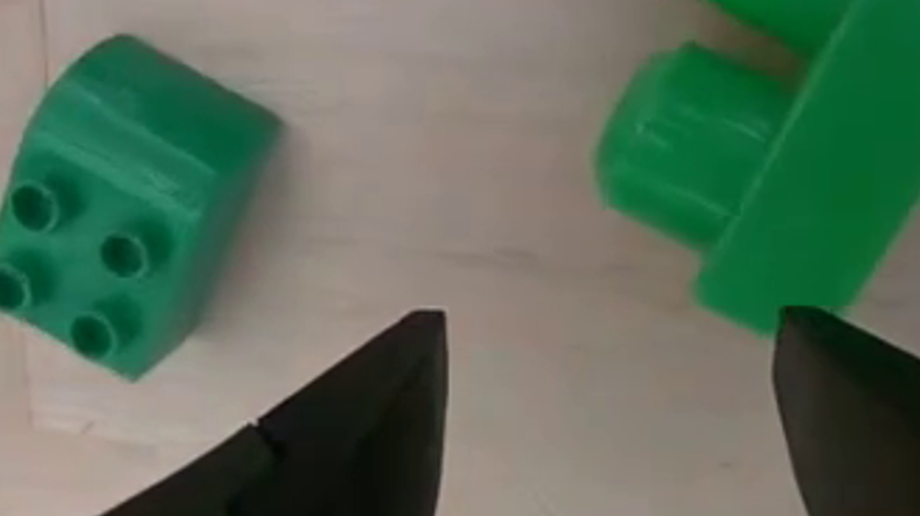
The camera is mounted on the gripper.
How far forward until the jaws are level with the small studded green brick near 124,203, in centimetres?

Ignoring sideways offset, the small studded green brick near 124,203 is ahead of the fingertips along the tool axis by 4.2 cm.

